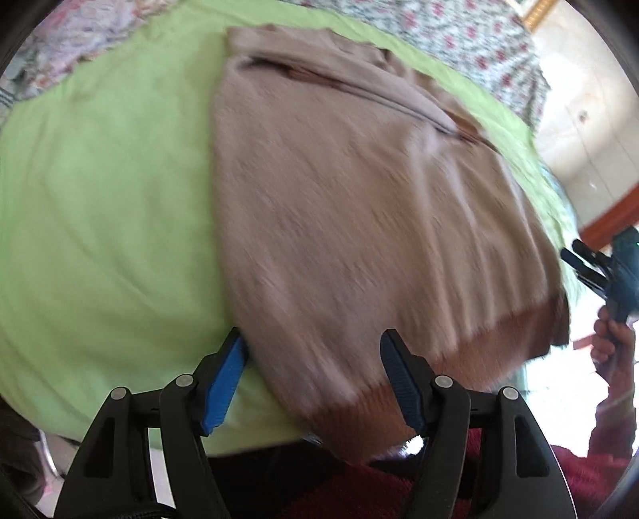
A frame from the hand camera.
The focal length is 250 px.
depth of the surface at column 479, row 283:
0.176 m
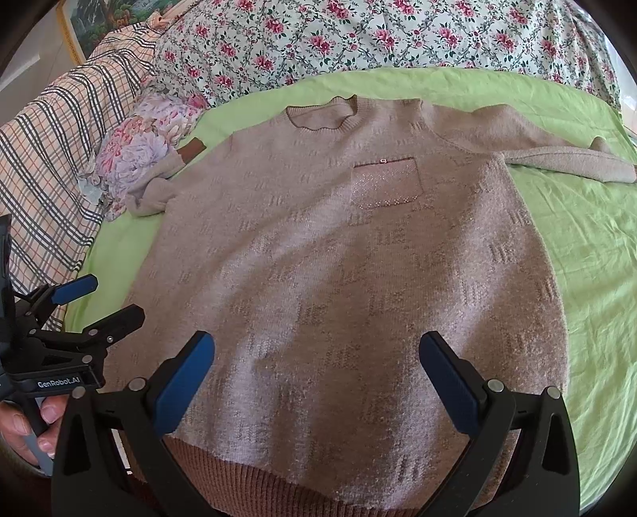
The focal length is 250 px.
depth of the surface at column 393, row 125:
0.309 m
